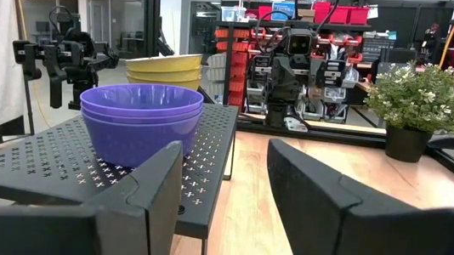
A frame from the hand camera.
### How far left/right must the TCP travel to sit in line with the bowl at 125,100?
9.7 centimetres to the left

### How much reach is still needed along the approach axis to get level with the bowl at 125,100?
20.9 centimetres

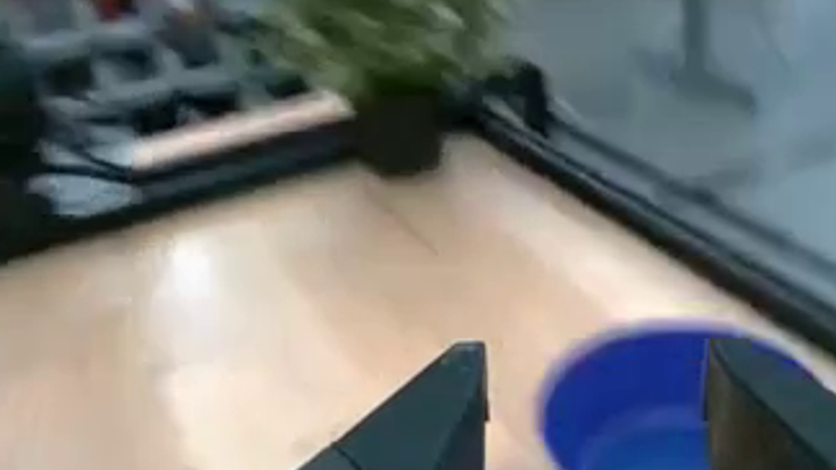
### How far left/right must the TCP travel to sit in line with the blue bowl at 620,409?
4.2 centimetres to the right

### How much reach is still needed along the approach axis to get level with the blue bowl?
24.2 centimetres

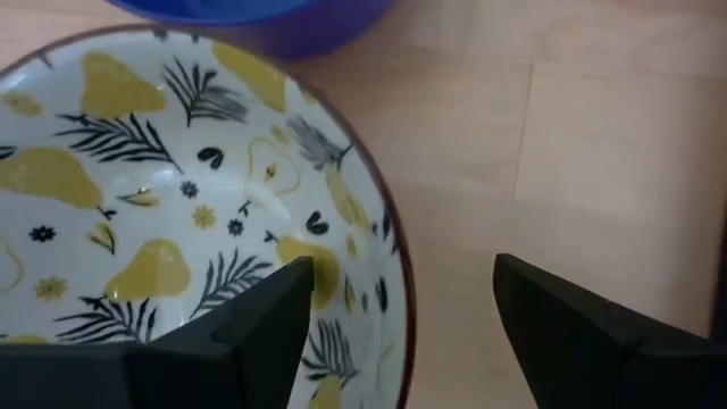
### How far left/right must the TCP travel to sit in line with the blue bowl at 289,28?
3.3 centimetres to the left

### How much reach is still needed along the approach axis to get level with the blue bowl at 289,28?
1.9 centimetres

